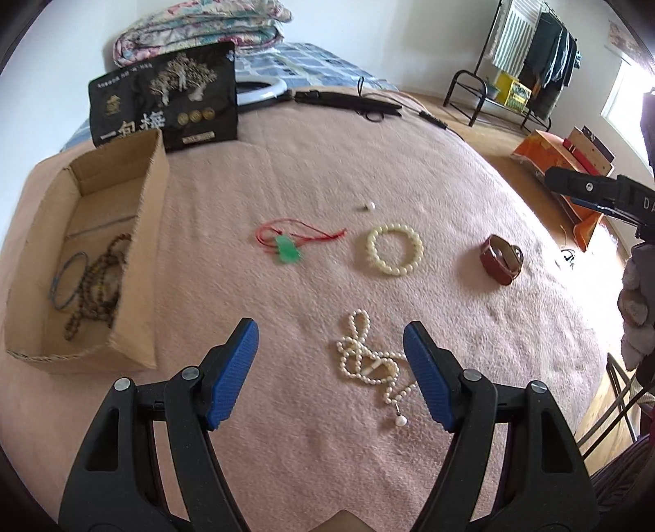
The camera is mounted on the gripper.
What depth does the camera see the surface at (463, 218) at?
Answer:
28.5 centimetres
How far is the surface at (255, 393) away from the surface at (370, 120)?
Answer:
45.2 centimetres
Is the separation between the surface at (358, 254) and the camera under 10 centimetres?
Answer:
No
